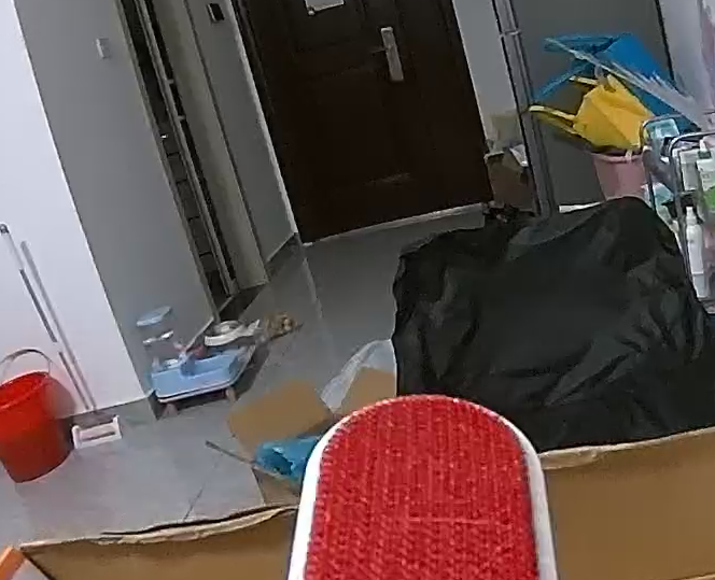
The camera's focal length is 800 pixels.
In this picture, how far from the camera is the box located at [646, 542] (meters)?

approximately 0.28 meters

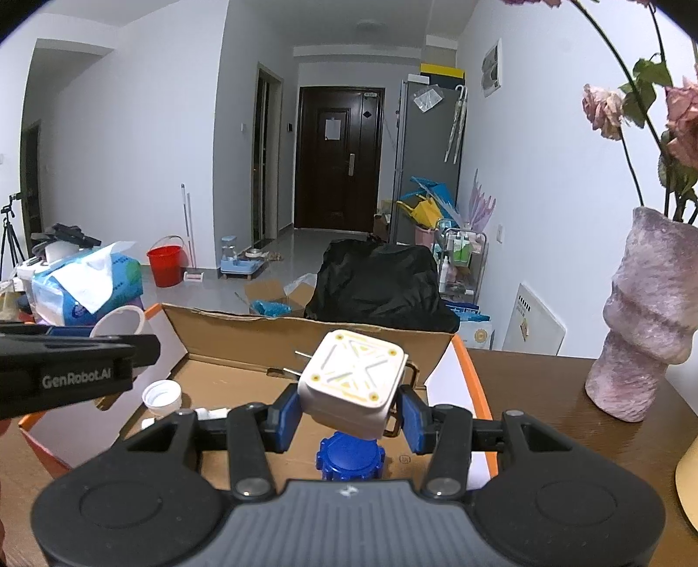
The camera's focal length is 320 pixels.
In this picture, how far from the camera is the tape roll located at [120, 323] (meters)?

approximately 0.18 meters

